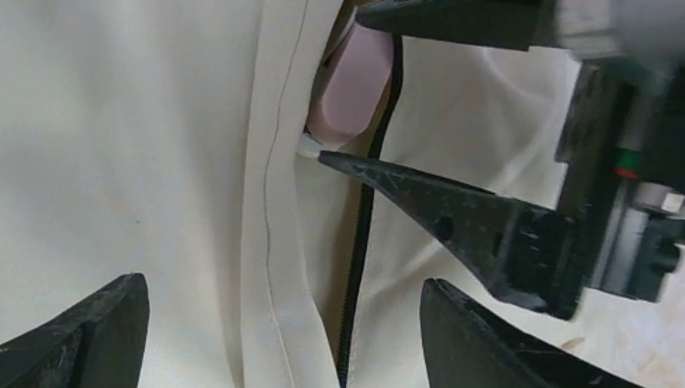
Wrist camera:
Give the depth of point (282, 217) relative to the camera. Use mm.
=> Point (282, 217) has a depth from the camera of 242 millimetres.
Could you work out the distance between point (282, 217) and point (267, 357) (mm)?
=> Point (267, 357) lies at a distance from point (282, 217) of about 56 millimetres.
Of the two, point (529, 354) and point (365, 342), which is closest to the camera?
=> In the depth comparison of point (529, 354) and point (365, 342), the closer one is point (529, 354).
How far is point (365, 342) located from point (372, 37) (mm)?
=> Point (372, 37) lies at a distance from point (365, 342) of about 125 millimetres.
What's the distance to point (372, 37) from the camera position (mm)?
=> The range from the camera to point (372, 37) is 245 millimetres.
How far away from the viewer does point (259, 309) sit (mm)?
=> The camera depth at point (259, 309) is 239 millimetres.
what depth is point (267, 357) at
Use mm.
=> From the viewpoint of this photo, point (267, 357) is 239 millimetres away.
